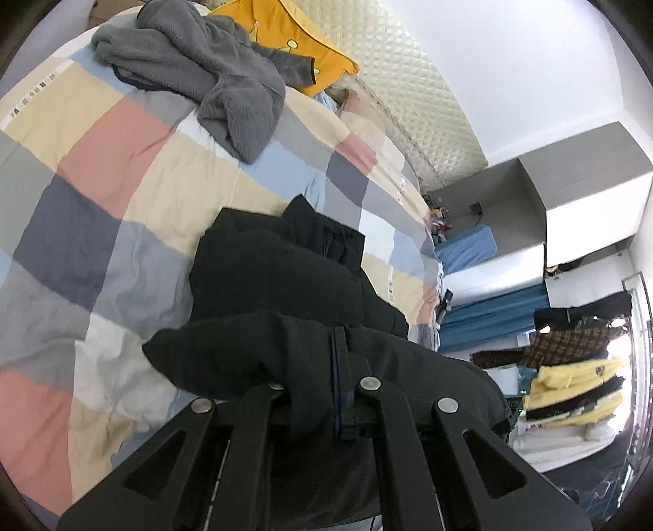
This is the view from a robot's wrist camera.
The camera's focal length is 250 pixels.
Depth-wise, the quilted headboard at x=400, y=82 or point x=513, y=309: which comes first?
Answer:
The nearer one is the quilted headboard at x=400, y=82.
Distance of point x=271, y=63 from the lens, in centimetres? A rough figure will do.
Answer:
Somewhere near 59 cm.
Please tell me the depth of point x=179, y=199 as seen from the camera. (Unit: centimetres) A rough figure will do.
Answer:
Roughly 38 cm from the viewpoint.
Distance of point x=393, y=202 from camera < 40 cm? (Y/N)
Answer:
N
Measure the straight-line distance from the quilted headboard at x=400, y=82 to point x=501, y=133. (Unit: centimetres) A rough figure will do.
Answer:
That's roughly 75 cm.
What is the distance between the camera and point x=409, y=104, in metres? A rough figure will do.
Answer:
Roughly 1.02 m from the viewpoint.
